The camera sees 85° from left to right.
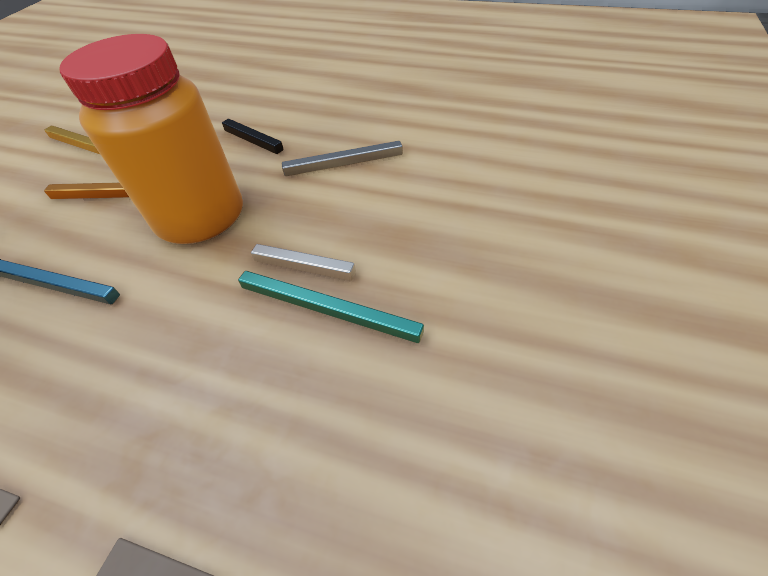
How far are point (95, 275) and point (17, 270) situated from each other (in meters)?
0.07

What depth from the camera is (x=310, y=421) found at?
11.70 inches

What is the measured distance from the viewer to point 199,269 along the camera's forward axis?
0.40 meters

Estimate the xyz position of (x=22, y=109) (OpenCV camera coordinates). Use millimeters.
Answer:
(-533, -263, 614)

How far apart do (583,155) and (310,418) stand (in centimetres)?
40.7

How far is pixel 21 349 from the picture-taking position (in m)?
0.35

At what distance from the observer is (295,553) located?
0.25m

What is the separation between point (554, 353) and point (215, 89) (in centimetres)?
59.5

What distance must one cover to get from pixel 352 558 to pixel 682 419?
0.772 ft

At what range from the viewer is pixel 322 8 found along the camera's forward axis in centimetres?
79.9

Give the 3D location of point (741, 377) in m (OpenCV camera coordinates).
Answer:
(0.257, 0.064, 0.299)

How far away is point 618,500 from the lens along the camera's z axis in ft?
0.84

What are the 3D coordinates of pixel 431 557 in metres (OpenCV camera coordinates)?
(0.028, 0.157, 0.243)

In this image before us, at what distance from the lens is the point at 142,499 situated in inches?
10.68

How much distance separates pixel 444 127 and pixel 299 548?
18.34 inches

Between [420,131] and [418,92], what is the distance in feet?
0.32

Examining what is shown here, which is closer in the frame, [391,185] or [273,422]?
[273,422]

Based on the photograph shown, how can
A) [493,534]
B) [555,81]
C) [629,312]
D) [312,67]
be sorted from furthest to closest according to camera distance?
[312,67] → [555,81] → [629,312] → [493,534]

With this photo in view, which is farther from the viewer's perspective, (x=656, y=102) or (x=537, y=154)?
(x=656, y=102)

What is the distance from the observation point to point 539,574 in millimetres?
235

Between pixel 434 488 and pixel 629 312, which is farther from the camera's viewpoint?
pixel 629 312

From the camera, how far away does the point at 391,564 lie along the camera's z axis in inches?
9.52

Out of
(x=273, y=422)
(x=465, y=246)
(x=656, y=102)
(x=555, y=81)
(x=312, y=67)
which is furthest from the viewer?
(x=312, y=67)
